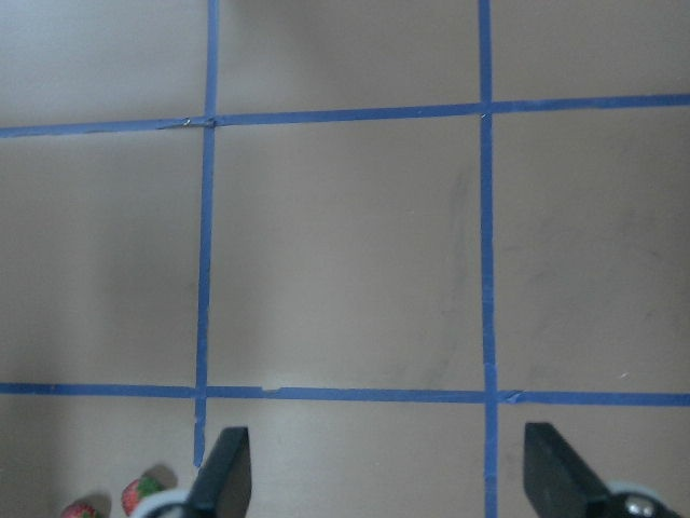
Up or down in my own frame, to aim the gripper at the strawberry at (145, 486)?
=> down
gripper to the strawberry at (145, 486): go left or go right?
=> left
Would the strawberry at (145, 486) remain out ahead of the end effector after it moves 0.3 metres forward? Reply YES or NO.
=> NO
